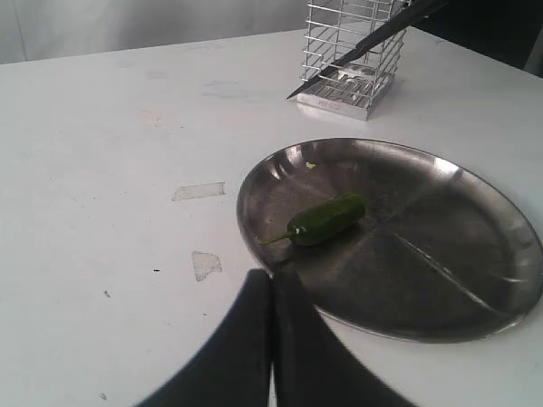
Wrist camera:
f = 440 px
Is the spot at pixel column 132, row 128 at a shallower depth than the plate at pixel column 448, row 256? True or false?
False.
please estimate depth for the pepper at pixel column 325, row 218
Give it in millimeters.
360 mm.
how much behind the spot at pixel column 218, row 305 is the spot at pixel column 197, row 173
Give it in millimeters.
128 mm.
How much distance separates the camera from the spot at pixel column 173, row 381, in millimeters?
70 mm.
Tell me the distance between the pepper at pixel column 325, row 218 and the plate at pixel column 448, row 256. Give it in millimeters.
105 mm.
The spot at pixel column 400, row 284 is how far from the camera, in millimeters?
341 mm.
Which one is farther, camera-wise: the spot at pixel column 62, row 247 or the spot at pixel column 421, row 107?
The spot at pixel column 421, row 107.
